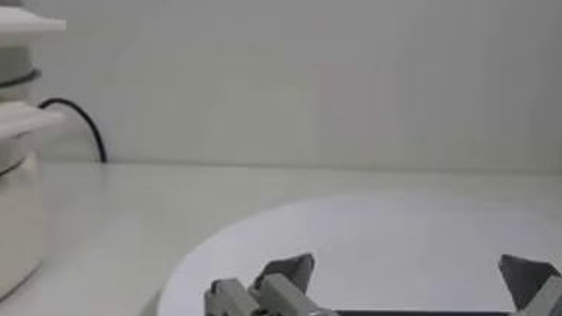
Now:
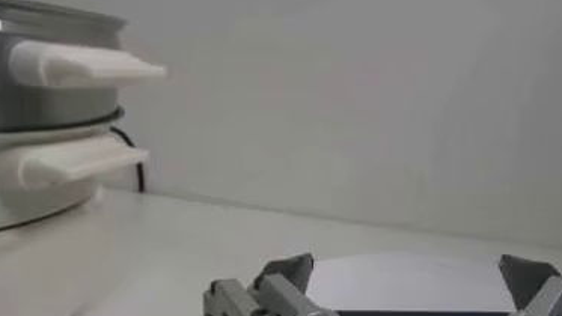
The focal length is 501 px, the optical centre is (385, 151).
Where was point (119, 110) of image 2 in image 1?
[36, 72]
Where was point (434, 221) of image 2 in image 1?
[404, 157]
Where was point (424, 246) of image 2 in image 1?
[393, 182]
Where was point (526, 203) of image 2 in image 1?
[496, 128]
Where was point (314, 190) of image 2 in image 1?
[278, 138]
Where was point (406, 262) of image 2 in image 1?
[366, 199]
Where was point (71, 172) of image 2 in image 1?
out of view
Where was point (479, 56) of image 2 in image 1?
out of view
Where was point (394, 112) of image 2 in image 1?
[349, 48]
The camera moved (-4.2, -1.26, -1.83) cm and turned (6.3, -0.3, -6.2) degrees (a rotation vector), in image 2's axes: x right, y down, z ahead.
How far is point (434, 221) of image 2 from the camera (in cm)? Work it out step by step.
Same point in image 1: (404, 157)
Lens distortion: small
With the camera's turn undone = (404, 157) rotated by (-6.3, 0.3, 6.2) degrees = (403, 214)
Shift in x = 403 - 434 = -31 px
Pixels from centre = 403 - 385 = 18 px
Depth = (focal length * move right - pixels from centre * move ahead) / shift = (501 * (-4.2) - 18 * (-1.83)) / (-31) = (-2104.2 - (-32.94)) / (-31) = -2071.26 / (-31) = 66.8 cm
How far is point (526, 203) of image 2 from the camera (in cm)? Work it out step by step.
Same point in image 1: (496, 128)
Lens distortion: small
With the camera's turn undone = (496, 128) rotated by (-6.3, 0.3, 6.2) degrees = (498, 195)
Shift in x = 498 - 526 = -28 px
Pixels from centre = 498 - 385 = 113 px
Depth = (focal length * move right - pixels from centre * move ahead) / shift = (501 * (-4.2) - 113 * (-1.83)) / (-28) = (-2104.2 - (-206.79)) / (-28) = -1897.41 / (-28) = 67.8 cm
